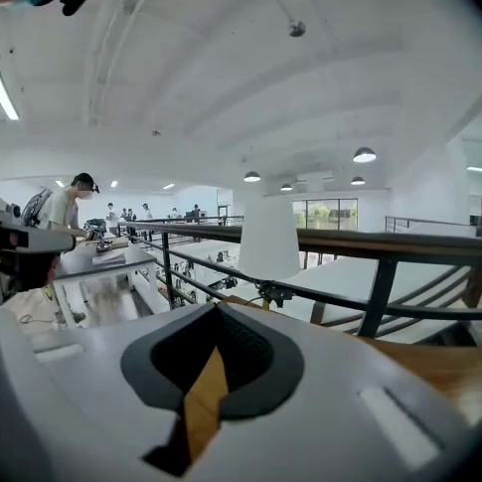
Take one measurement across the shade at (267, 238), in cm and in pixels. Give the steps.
Real size ≈ 13.4 cm
Endpoints: (241, 238), (297, 238)
Size in pixels = 297 - 241 = 56 px
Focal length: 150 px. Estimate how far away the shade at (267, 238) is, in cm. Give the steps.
Distance from the camera = focal length × real size / size in pixels = 150 × 13.4 / 56 = 35.9 cm
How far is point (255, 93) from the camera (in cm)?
243.1
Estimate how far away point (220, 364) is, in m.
0.289
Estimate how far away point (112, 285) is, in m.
2.059
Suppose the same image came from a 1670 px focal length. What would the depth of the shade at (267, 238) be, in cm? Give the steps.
Distance from the camera = focal length × real size / size in pixels = 1670 × 13.4 / 56 = 399.6 cm
